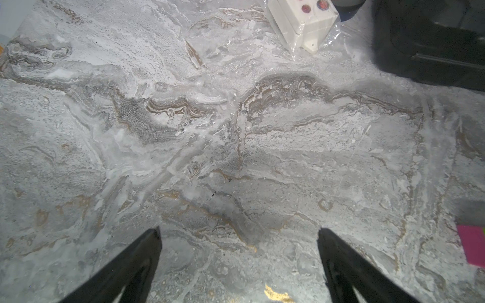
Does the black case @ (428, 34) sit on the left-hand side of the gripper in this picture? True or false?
false
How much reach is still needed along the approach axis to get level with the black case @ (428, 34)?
Close to 13.1 centimeters.
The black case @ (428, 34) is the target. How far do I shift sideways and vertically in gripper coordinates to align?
Go 18.6 centimeters to the right and 10.2 centimeters up.
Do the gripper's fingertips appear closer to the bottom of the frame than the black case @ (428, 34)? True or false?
True.
